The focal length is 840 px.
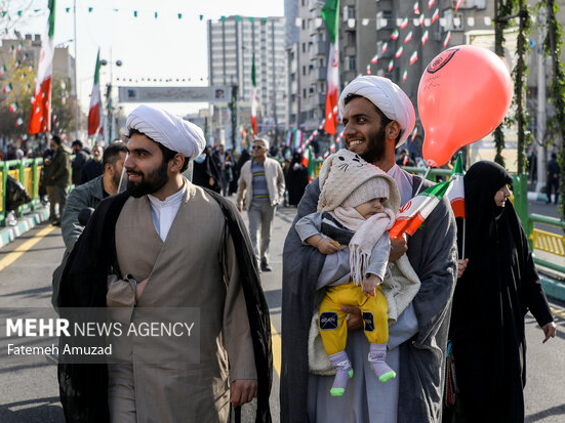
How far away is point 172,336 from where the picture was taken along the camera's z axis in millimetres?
3068

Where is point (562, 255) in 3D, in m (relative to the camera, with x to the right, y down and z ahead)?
(3.54, 0.56, 10.63)

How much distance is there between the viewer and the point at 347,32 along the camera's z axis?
239 ft

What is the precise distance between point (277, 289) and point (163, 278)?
693 centimetres

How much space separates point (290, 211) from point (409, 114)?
20038 mm

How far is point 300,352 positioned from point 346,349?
0.17 m

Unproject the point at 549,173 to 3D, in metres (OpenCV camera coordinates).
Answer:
(8.47, -1.20, 26.67)

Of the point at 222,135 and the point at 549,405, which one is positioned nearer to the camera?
the point at 549,405

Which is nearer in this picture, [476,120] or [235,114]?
[476,120]

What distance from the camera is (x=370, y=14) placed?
218ft

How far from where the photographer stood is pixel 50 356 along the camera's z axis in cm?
620

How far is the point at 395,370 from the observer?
305 centimetres

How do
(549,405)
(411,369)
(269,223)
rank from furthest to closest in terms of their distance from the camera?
(269,223), (549,405), (411,369)

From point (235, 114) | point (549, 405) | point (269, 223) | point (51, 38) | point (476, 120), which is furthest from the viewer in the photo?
point (235, 114)

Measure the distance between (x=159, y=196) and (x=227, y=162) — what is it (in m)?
26.4

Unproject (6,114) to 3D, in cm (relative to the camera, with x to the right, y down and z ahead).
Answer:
(-2110, -745, 6463)

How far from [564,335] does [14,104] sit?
2367 centimetres

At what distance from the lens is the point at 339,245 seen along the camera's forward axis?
3.03 m

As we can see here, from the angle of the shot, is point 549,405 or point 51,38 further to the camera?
point 51,38

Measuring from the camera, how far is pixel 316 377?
3132 millimetres

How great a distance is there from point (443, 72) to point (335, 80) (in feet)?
48.9

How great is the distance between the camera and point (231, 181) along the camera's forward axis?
28.8 meters

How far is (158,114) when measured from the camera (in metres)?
3.21
